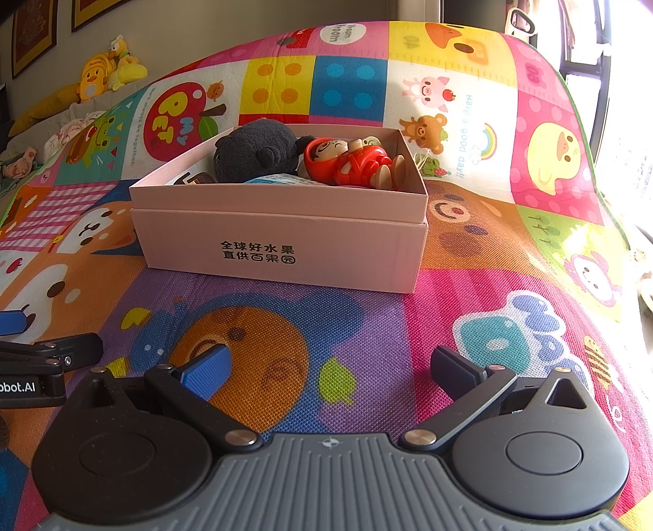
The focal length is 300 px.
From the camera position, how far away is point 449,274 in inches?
8.12

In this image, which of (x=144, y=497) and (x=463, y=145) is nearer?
(x=144, y=497)

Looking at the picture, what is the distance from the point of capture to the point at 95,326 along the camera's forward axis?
0.163 m

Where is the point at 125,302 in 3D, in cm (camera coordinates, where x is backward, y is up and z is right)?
(-18.3, -2.0, -14.8)

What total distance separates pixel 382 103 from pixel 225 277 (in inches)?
12.31

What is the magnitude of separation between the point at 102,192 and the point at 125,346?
35.4cm

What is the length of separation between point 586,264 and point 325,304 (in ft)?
1.148

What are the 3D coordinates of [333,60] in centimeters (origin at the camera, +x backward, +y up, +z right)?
(-35.0, 30.0, 0.4)

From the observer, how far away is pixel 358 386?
142mm

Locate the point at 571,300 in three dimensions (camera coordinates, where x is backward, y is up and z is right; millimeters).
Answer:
(-211, -24, 218)

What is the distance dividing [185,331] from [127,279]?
8.8 centimetres

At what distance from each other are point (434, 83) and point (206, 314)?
1.301ft

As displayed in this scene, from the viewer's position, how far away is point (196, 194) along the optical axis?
171 millimetres

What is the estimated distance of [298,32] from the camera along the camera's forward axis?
1.217 ft

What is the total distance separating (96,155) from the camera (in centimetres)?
39.8

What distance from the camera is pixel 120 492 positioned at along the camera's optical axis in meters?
0.034

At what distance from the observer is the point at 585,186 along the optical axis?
34.9 centimetres

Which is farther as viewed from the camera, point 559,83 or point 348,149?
point 559,83

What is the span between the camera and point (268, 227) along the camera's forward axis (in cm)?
17.6

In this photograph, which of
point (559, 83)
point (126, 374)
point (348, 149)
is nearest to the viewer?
point (126, 374)

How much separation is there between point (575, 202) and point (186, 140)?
0.604m

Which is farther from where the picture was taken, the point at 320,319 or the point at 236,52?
the point at 236,52

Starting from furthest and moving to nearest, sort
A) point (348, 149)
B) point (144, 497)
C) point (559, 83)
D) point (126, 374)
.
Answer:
point (559, 83) → point (348, 149) → point (126, 374) → point (144, 497)
